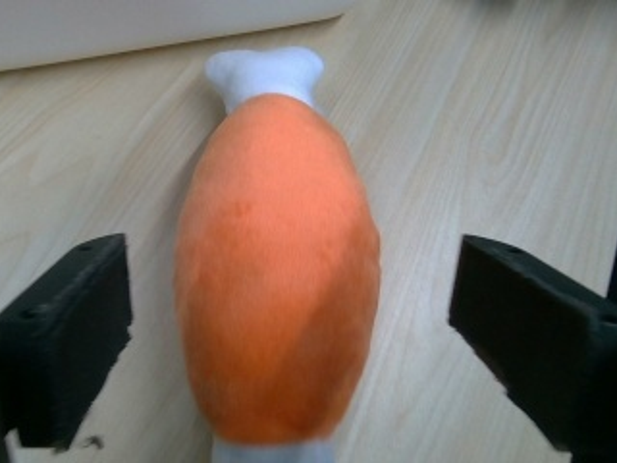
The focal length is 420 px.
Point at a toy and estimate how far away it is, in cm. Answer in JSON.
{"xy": [276, 271], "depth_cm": 12.3}
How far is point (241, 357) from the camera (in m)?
0.12
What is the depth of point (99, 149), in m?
0.19
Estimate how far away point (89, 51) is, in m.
0.19
